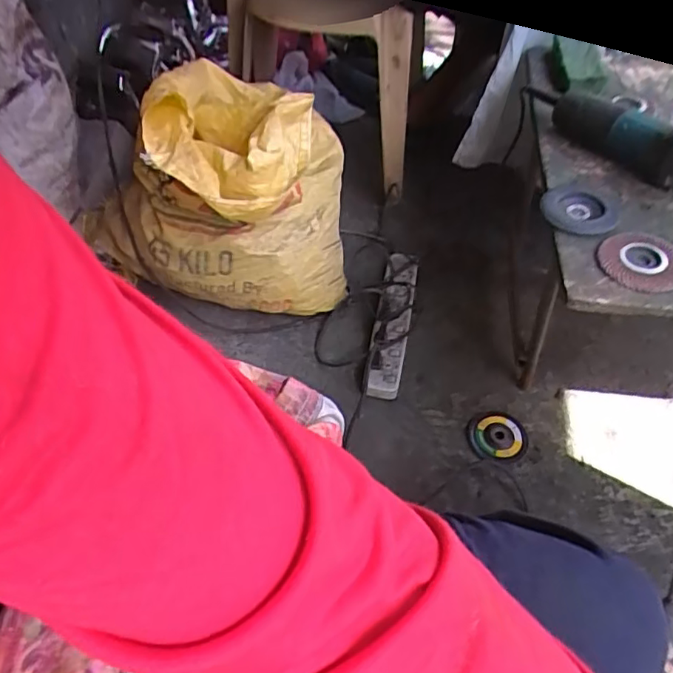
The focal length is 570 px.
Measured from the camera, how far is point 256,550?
0.162m

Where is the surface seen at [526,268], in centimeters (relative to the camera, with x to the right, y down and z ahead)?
(39.5, -14.2, 118.3)

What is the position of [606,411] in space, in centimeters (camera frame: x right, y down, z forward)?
(46.2, 12.9, 97.3)

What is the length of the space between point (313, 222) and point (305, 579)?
89.7 centimetres

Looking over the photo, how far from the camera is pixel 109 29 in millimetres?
1380

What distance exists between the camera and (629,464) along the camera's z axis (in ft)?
2.998

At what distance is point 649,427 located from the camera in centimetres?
94.7

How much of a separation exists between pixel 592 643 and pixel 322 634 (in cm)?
16.0

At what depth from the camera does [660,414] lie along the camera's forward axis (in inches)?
37.89

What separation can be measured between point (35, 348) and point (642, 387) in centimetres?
106.7

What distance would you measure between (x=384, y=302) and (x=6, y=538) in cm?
96.6

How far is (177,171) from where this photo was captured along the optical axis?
73.6 centimetres

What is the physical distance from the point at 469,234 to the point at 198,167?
0.678 meters

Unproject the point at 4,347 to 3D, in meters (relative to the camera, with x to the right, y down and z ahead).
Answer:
(-0.071, 0.002, 0.121)

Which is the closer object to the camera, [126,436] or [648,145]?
[126,436]

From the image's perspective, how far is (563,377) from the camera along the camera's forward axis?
1.013 m

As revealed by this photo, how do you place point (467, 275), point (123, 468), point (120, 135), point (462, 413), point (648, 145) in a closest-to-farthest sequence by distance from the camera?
1. point (123, 468)
2. point (648, 145)
3. point (462, 413)
4. point (467, 275)
5. point (120, 135)

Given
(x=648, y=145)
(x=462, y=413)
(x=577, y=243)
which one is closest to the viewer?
(x=577, y=243)

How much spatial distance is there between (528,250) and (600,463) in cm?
52.1

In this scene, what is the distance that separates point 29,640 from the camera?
0.742ft

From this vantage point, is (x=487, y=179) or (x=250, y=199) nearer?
(x=250, y=199)

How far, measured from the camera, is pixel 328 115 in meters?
1.427

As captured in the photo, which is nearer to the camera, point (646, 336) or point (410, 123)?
point (646, 336)
